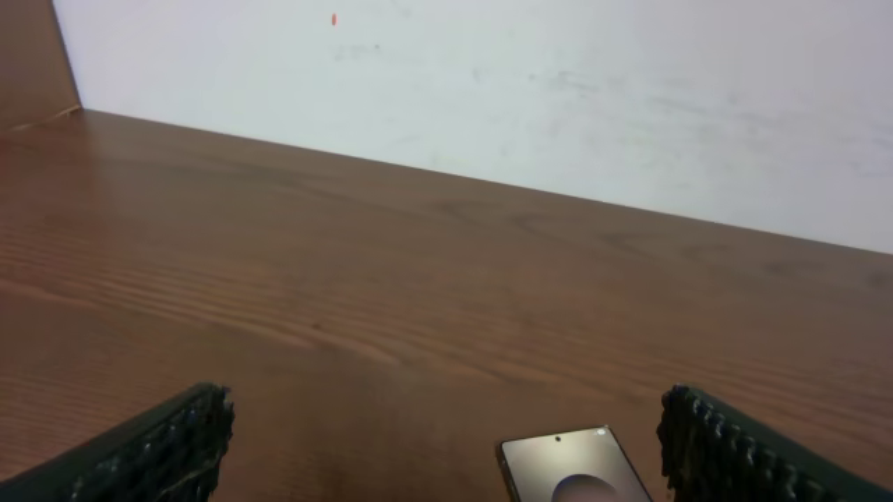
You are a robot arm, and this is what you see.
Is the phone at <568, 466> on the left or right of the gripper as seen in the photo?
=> Right.
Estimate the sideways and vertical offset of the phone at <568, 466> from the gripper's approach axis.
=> 6.9cm to the right, 15.5cm down.
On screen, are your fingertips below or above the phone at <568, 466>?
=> Above.
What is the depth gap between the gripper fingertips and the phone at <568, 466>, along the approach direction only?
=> 10.9cm.
